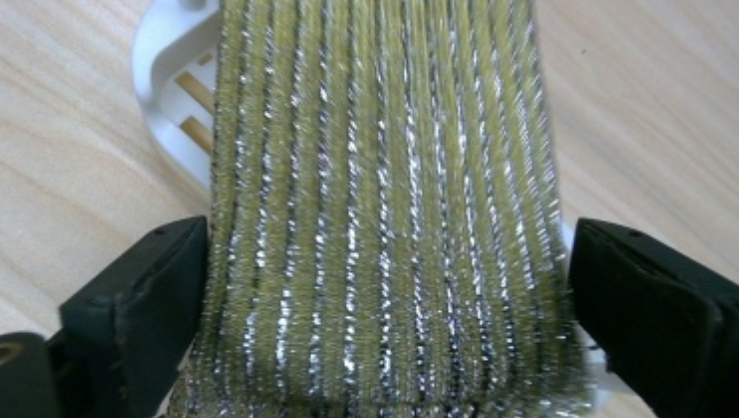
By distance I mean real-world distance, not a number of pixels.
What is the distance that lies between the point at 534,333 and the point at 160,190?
0.108m

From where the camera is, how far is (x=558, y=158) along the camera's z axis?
0.177m

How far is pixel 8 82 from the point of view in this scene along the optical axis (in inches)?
4.80

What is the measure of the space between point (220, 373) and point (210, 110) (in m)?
0.077

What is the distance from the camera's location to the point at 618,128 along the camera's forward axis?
19.2 cm

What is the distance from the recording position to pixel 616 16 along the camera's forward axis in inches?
8.30

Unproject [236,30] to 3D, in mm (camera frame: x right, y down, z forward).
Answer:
(-29, -39, 93)

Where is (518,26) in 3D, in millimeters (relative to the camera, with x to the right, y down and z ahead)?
(35, -43, 103)

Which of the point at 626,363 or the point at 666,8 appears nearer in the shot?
the point at 626,363

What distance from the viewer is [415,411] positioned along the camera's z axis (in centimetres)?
8.0

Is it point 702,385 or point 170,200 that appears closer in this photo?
point 702,385

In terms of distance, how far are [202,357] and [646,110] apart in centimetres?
21.1

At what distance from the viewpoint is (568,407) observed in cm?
8.4

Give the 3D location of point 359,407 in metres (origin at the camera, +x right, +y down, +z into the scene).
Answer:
(-0.002, 0.036, 0.079)

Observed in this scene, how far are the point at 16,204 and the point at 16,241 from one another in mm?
11

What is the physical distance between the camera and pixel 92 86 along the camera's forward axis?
12.9 cm

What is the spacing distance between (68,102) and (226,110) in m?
0.071

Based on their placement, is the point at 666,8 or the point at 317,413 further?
the point at 666,8

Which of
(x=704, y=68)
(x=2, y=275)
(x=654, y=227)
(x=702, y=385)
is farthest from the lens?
(x=704, y=68)

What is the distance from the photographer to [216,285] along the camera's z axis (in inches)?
3.24

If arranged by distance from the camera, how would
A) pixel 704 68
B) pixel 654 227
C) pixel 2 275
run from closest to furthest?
pixel 2 275, pixel 654 227, pixel 704 68

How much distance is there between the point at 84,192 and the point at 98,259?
0.80 inches

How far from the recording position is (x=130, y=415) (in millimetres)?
61
